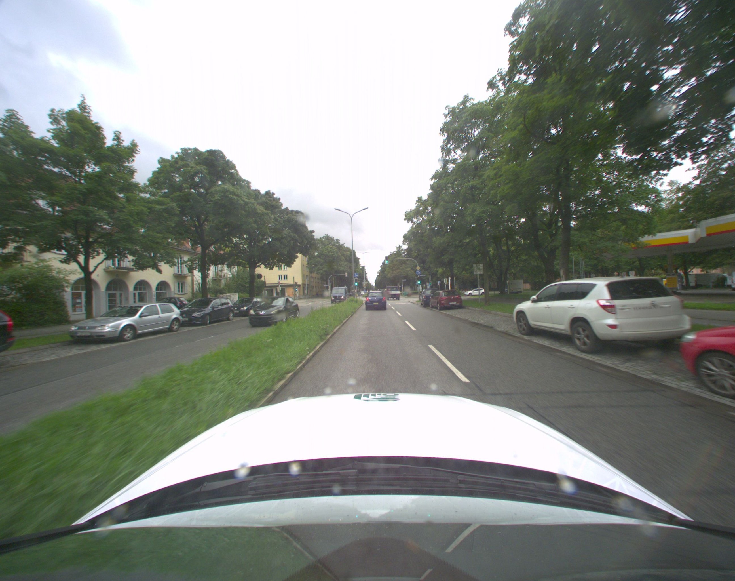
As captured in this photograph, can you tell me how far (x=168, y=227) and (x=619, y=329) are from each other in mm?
18351

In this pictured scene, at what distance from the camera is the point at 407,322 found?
13.0m

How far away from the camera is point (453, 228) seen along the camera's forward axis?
84.8 ft

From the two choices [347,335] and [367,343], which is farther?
[347,335]

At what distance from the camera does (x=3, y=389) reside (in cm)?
514

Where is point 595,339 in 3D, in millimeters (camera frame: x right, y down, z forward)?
(4859, 1085, 5990)

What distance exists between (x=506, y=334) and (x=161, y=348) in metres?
11.1

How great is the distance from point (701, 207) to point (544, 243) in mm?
29618

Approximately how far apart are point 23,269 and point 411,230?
25059mm

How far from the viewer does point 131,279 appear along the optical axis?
26.1 metres

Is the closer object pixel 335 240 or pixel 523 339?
pixel 523 339

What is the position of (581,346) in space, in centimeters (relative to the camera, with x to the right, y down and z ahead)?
(485, 133, 639)

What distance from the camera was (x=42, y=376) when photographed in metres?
5.94

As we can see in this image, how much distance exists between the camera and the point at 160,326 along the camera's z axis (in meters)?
12.5

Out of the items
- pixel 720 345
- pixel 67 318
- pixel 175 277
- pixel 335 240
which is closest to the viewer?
pixel 720 345

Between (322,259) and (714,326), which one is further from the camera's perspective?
(322,259)

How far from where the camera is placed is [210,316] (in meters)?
16.2

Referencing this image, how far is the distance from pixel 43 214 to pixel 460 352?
723 inches

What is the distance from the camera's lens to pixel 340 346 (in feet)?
24.7

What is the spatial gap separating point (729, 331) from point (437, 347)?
4.77 metres

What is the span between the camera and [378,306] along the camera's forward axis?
20739mm

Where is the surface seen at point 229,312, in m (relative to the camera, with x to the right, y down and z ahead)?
(-9.58, 1.56, 18.40)

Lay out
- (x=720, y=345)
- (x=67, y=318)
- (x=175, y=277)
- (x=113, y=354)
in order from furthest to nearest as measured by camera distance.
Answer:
(x=175, y=277), (x=67, y=318), (x=113, y=354), (x=720, y=345)
